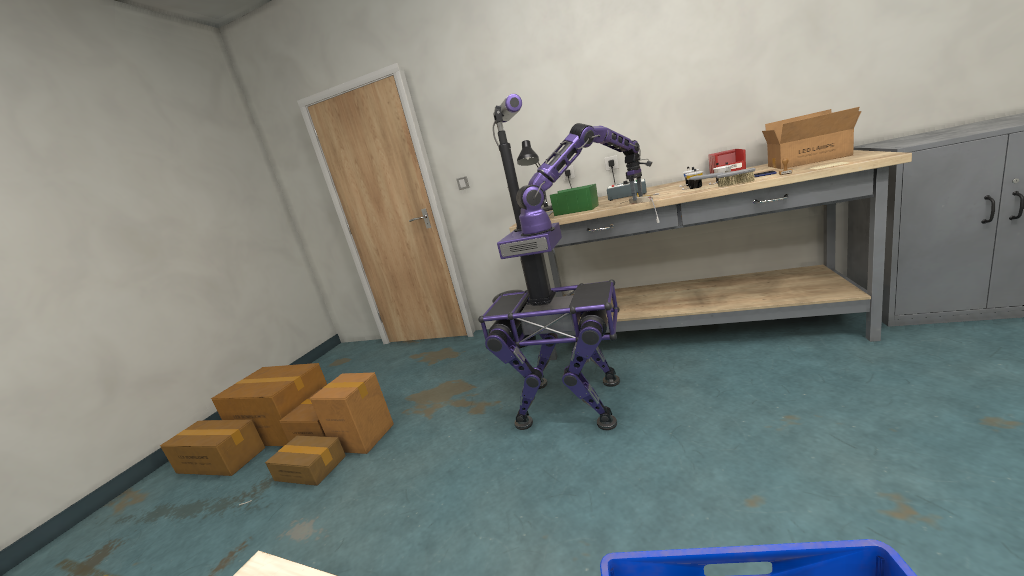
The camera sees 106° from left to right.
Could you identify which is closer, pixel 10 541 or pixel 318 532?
pixel 318 532

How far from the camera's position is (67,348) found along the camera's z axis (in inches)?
81.41

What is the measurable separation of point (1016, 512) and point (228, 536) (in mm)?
2734

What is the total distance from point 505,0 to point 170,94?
2.36 metres

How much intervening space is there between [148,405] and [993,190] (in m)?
4.53

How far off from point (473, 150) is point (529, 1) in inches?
37.43

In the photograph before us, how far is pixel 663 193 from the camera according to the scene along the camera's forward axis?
6.974 feet

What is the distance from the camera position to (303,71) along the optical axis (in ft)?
9.74

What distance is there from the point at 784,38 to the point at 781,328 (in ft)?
5.22

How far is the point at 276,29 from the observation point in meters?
2.92

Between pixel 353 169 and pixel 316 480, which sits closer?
pixel 316 480

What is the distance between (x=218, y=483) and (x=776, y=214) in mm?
3527

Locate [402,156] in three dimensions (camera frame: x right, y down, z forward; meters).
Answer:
(-0.802, -0.963, 2.859)

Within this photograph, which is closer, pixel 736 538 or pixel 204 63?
pixel 736 538

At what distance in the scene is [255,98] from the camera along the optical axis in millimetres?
3167

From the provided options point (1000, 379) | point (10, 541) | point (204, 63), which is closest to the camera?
point (1000, 379)

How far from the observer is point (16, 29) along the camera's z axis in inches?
80.07

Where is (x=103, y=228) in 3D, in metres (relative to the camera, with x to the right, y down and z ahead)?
(-2.368, -0.345, 2.263)

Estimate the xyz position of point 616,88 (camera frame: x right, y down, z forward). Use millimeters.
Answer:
(646, -1233, 2413)

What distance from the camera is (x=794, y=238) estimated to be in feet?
7.92

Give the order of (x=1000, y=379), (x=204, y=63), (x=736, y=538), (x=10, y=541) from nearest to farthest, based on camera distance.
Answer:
(x=736, y=538) → (x=1000, y=379) → (x=10, y=541) → (x=204, y=63)

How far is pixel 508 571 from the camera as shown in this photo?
125.7cm

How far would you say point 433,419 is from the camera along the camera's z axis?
218.3 cm
